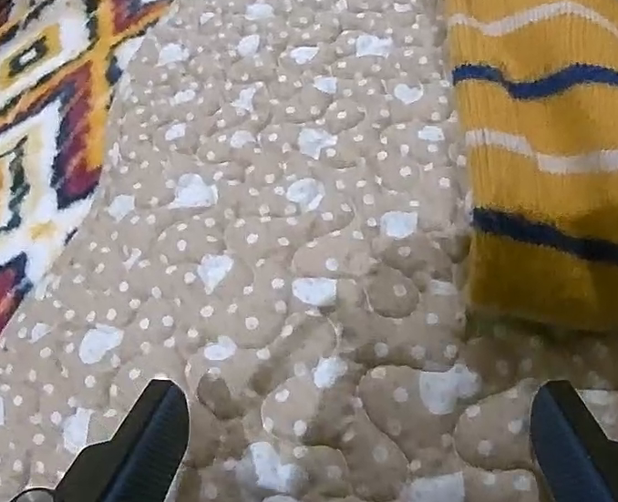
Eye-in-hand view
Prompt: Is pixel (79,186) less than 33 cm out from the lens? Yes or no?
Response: Yes.

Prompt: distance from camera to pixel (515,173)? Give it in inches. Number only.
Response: 4.7

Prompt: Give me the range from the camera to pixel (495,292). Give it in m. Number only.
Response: 0.121

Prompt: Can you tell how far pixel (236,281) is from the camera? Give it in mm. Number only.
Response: 161

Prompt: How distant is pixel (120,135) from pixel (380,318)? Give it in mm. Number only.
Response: 143

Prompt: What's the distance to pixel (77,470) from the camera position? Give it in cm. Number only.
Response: 8.4

